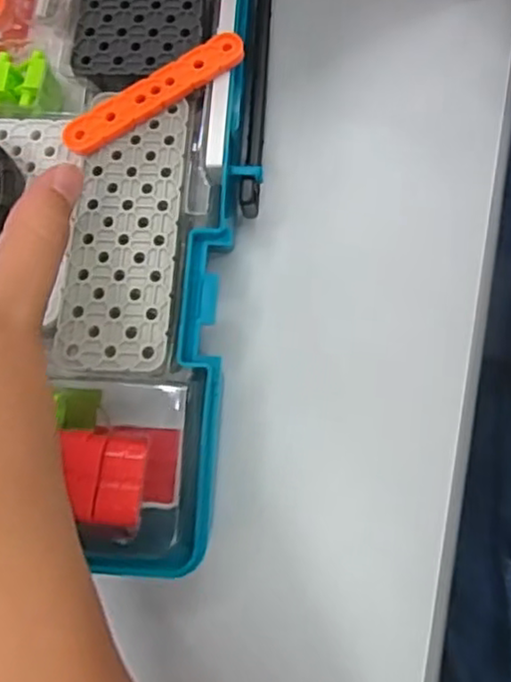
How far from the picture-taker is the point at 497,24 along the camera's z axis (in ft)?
0.891

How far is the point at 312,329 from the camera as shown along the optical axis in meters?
0.272

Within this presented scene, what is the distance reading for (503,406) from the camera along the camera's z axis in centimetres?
40.9

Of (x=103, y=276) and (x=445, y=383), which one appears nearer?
(x=103, y=276)

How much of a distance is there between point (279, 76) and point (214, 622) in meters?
0.212

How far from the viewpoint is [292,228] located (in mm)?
271

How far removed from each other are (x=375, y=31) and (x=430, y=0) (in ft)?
0.102

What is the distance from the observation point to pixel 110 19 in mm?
244

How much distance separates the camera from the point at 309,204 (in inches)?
10.73

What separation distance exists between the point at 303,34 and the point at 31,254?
166 millimetres

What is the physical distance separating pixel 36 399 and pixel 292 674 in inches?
5.88

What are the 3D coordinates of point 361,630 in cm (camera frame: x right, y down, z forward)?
(3.9, 9.6, 27.1)

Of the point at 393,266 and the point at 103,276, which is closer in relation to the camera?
the point at 103,276

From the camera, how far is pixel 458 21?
275mm

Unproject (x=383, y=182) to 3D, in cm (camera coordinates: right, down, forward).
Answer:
(5.5, -6.8, 27.3)

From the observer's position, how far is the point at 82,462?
234 millimetres

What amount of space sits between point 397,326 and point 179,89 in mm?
127

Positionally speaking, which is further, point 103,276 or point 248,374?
point 248,374

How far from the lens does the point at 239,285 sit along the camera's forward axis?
271 mm

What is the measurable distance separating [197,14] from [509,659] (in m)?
0.362

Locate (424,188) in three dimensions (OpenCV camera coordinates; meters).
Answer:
(0.072, -0.066, 0.271)
